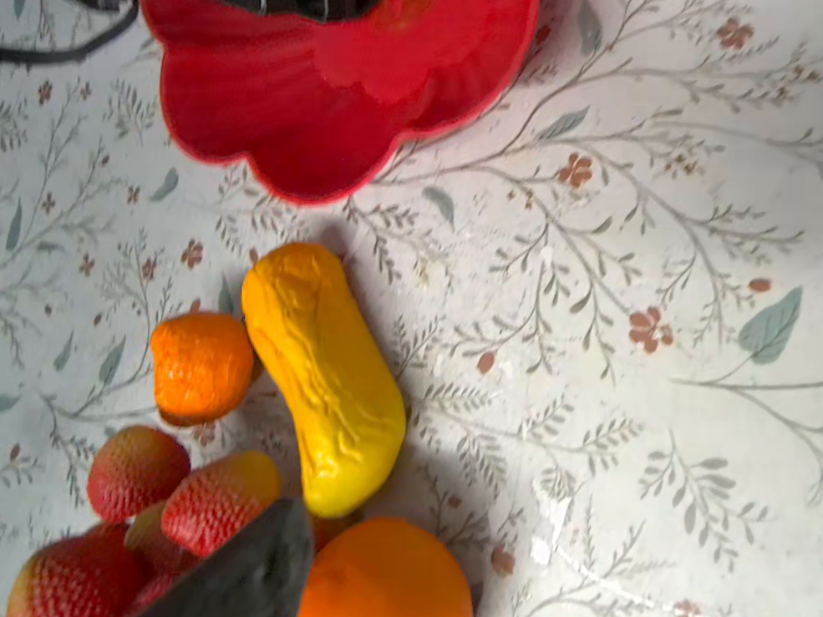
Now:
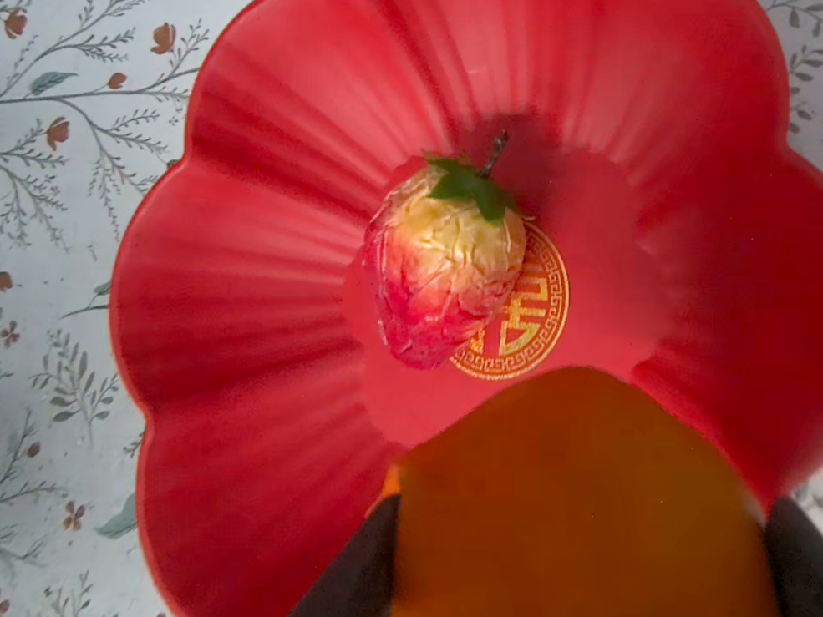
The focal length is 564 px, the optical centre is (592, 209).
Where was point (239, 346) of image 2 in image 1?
[226, 23]
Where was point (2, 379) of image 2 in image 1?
[82, 122]
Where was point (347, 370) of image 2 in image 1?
[302, 44]
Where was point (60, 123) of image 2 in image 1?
out of view
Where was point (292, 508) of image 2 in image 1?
[263, 114]
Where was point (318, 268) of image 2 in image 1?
out of view
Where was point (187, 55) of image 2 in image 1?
out of view
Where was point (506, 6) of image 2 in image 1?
out of view
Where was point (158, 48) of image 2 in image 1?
out of view
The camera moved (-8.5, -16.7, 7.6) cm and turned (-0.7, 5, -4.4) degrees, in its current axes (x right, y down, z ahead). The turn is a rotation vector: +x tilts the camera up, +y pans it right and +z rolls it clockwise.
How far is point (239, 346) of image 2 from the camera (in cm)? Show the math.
Same point in image 1: (226, 23)
Lens distortion: small, but non-square pixels can throw off triangulation
Depth ≈ 21.8 cm
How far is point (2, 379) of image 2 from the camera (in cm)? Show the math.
Same point in image 1: (82, 122)
Lens distortion: small, but non-square pixels can throw off triangulation
Depth ≈ 27.6 cm
